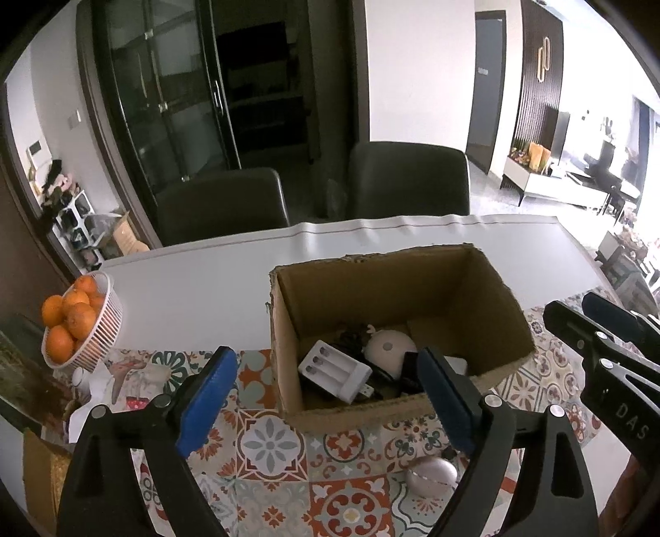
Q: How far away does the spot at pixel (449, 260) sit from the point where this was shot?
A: 26.9 cm
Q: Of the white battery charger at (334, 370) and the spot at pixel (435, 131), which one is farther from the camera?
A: the spot at pixel (435, 131)
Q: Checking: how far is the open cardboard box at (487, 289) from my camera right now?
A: 24.8 cm
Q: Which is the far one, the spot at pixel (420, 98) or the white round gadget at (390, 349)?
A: the spot at pixel (420, 98)
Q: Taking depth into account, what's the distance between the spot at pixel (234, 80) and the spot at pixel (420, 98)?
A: 216.1 cm
